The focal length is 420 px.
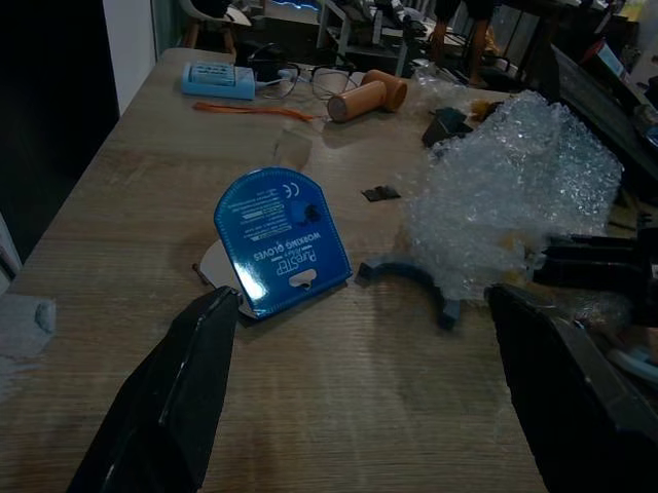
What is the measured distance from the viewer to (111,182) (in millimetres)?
311

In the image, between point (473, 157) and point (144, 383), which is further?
point (473, 157)

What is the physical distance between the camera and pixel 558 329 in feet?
0.256

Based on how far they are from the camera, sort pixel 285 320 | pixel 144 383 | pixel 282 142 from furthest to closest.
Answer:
pixel 282 142, pixel 285 320, pixel 144 383

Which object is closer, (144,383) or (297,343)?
(144,383)

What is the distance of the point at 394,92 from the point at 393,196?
0.221 metres

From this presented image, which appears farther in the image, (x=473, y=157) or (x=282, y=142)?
(x=282, y=142)

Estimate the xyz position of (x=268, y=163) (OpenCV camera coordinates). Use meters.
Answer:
(-0.059, -0.072, 0.375)

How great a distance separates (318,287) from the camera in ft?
0.807

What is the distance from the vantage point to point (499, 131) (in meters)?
0.307

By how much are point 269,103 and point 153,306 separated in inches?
13.15

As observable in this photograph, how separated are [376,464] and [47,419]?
0.136m

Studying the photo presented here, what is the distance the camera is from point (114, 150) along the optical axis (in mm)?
349

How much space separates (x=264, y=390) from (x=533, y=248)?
173mm

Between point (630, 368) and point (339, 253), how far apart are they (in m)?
0.168

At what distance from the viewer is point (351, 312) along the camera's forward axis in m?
0.242

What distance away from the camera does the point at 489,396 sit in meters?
0.214

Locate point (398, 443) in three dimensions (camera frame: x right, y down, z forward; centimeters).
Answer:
(2.7, 8.8, 18.5)

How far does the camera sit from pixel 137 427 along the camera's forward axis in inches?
2.63

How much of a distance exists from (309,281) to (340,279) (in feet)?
0.071

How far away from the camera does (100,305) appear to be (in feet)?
0.718

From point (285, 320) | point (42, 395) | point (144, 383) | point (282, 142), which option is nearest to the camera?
point (144, 383)

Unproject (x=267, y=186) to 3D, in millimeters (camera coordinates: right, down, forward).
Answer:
(-39, -34, 245)
